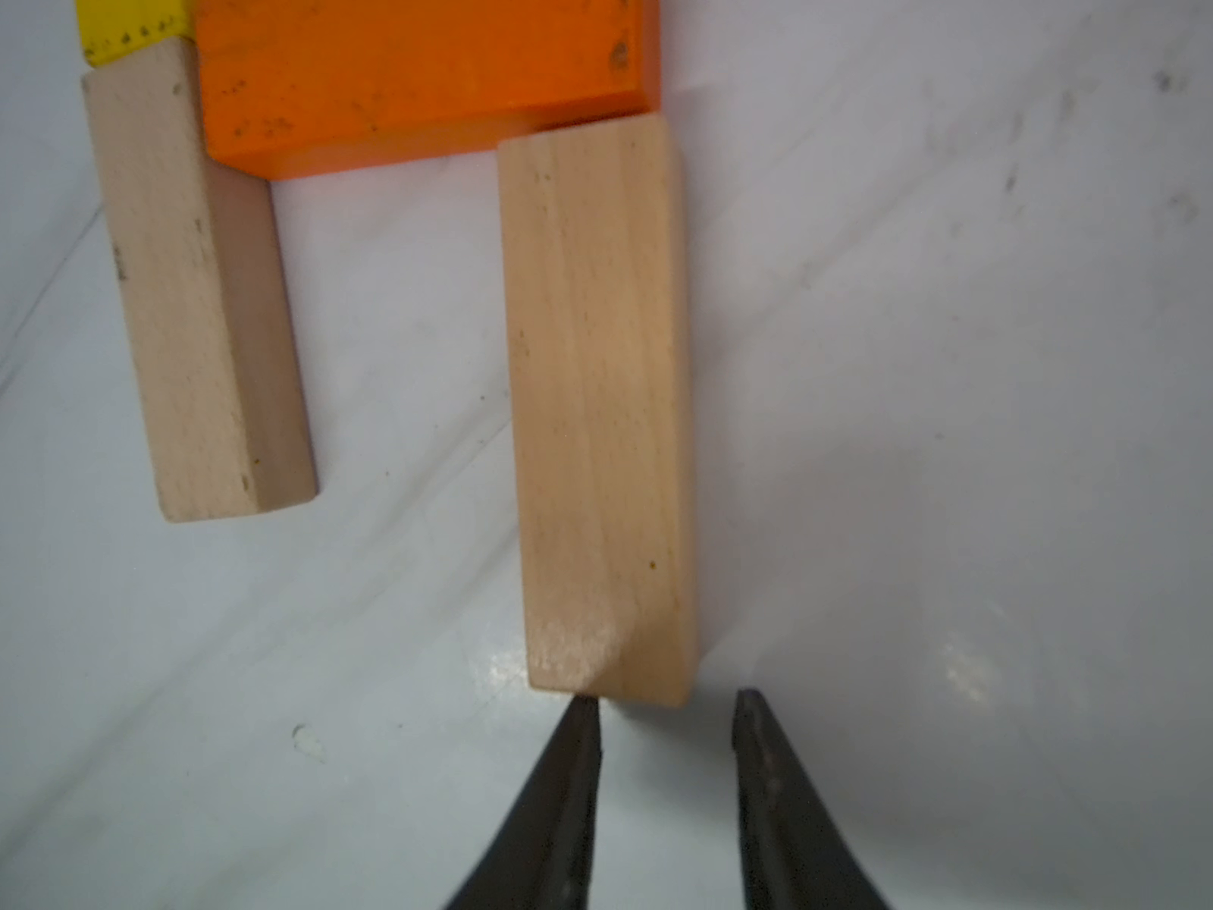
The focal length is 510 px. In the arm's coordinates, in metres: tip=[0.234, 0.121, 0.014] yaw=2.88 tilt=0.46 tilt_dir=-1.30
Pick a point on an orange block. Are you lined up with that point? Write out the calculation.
Orange block: pixel (333, 83)
Spot straight below the gripper: (672, 707)
Error right in the picture: about -0.061 m
Error up in the picture: about 0.110 m
Picture right, in the arm's axes = (cos(yaw), sin(yaw)) = (cos(2.88), sin(2.88)) = (-0.966, 0.259)
Picture up, in the arm's axes = (-sin(yaw), cos(yaw)) = (-0.259, -0.966)
Move = error right * picture right + error up * picture up = -0.061 * (-0.966, 0.259) + 0.110 * (-0.259, -0.966) = (0.030, -0.122) m
Goal = tip + move = (0.234, 0.121) + (0.030, -0.122) = (0.264, -0.001) m
Length of the move = sqrt(0.030^2 + (-0.122)^2) = 0.126 m
Lined up (within 0.02 m)? 0.126 >= 0.02, so no
